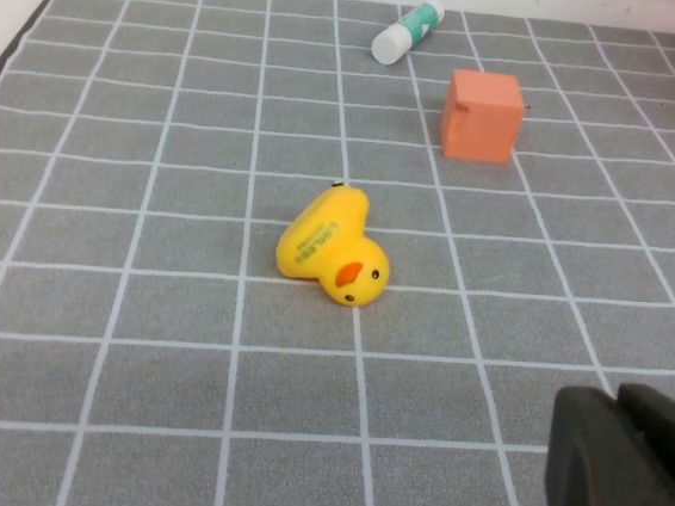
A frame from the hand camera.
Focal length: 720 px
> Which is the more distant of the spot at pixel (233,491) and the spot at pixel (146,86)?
spot at pixel (146,86)
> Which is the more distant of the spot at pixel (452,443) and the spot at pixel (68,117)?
spot at pixel (68,117)
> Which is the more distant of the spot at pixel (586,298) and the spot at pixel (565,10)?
spot at pixel (565,10)
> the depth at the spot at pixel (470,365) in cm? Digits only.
30.8
